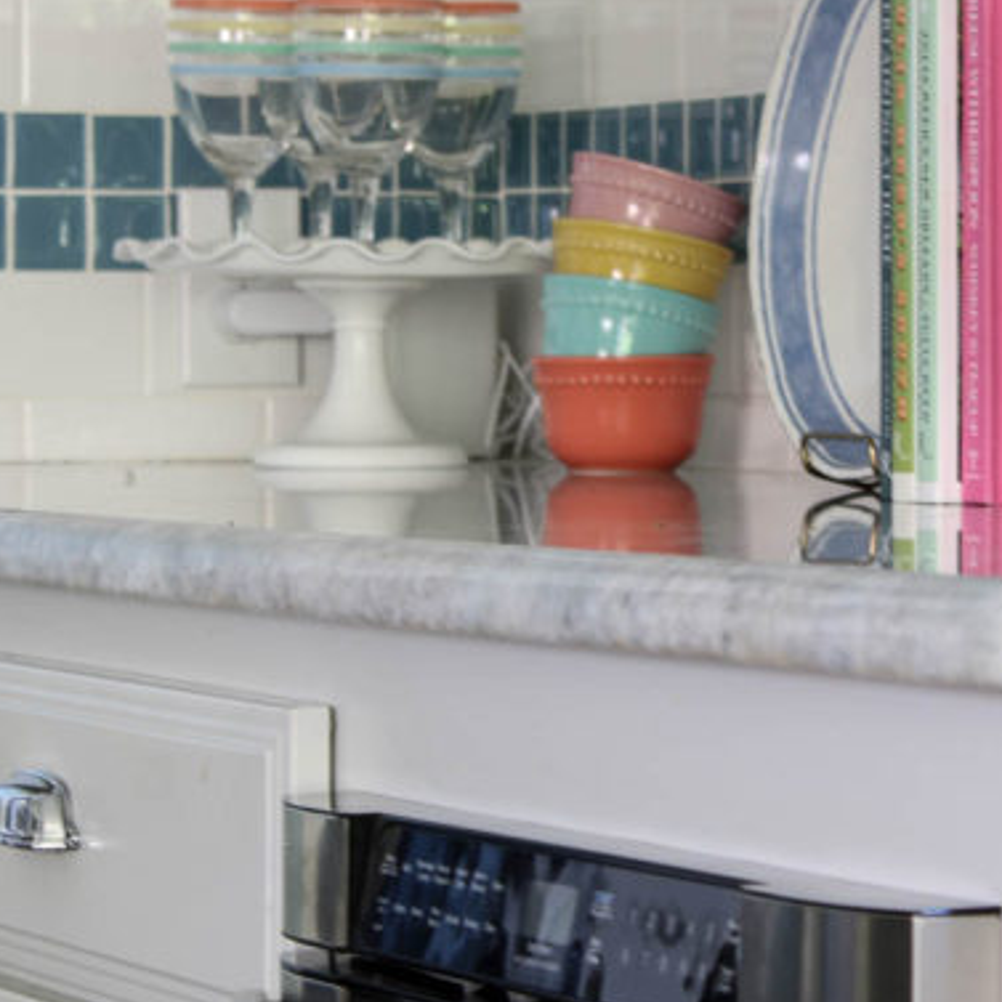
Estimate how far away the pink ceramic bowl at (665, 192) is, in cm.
227.9
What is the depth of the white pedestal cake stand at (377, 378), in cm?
241.4
